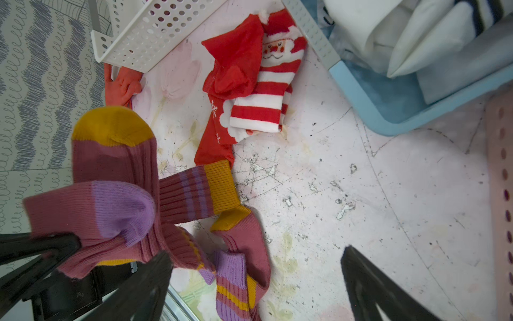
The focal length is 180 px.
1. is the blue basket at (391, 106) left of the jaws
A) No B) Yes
A
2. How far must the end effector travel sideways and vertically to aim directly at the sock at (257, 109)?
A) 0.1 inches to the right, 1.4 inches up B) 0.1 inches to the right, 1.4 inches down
A
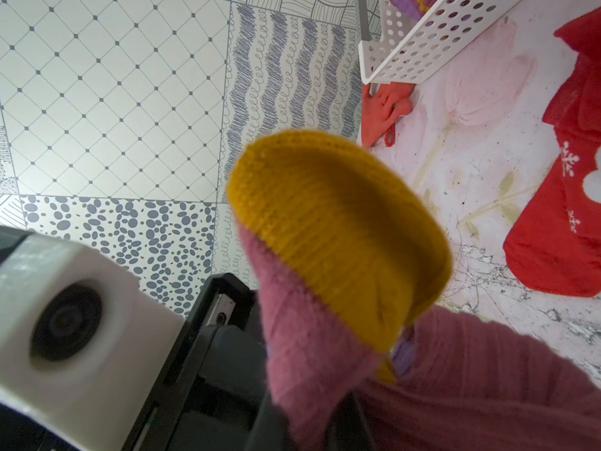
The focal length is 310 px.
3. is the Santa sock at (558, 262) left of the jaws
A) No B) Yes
A
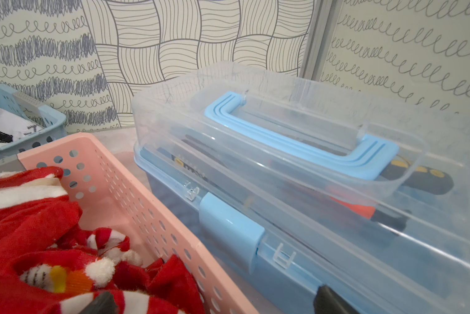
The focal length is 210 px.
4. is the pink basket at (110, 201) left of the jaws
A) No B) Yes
B
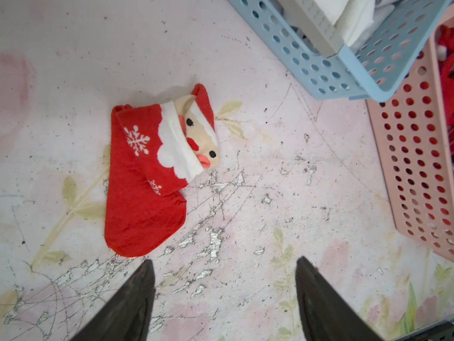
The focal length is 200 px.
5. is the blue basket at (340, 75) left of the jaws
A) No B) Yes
A
